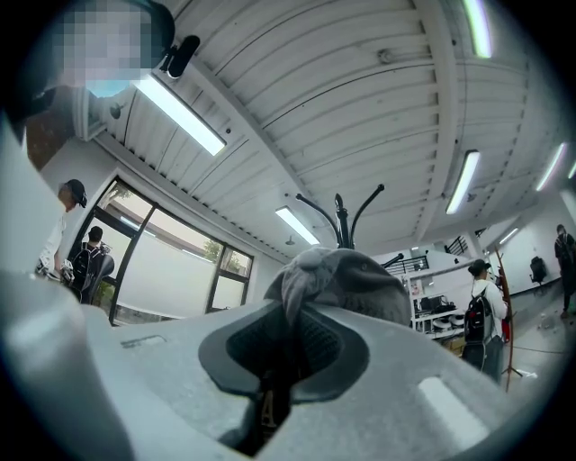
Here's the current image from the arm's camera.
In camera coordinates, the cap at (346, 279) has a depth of 0.11 meters.
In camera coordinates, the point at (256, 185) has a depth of 1.87 meters.
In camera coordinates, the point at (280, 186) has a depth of 1.85 meters.
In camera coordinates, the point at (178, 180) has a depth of 1.77 meters.
